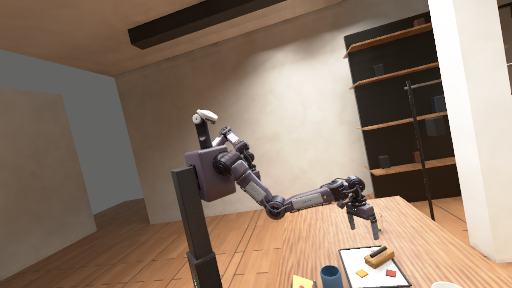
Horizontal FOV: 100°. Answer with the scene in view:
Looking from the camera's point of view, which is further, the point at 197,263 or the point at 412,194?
the point at 412,194

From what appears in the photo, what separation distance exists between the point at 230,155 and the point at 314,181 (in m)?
3.275

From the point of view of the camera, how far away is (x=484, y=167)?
5.730 ft

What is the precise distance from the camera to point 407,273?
2.843 feet

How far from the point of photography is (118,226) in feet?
16.959

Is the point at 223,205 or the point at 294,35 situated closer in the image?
the point at 294,35

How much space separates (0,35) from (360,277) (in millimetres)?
4463

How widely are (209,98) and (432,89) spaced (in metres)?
3.601

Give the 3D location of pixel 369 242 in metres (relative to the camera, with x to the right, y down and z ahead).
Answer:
(0.592, 0.514, 1.121)

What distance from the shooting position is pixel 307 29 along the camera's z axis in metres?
3.774

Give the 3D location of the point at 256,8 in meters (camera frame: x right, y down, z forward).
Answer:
(0.007, -1.833, 2.908)

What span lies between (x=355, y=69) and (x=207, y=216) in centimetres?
383.4

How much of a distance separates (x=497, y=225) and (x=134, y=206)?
8039 millimetres

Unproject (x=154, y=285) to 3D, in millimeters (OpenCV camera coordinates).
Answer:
(-1185, 1652, 2510)

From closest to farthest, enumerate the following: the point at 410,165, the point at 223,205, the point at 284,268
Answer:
the point at 284,268 < the point at 410,165 < the point at 223,205

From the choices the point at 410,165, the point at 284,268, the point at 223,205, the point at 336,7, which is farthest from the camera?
the point at 223,205

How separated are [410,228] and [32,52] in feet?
16.224

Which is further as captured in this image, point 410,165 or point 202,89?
point 202,89

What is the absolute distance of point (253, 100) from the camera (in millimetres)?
4077

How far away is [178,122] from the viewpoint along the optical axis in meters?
4.426

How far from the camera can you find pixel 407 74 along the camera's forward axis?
3.026m

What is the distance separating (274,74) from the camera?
155.75 inches

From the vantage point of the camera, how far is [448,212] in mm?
2697
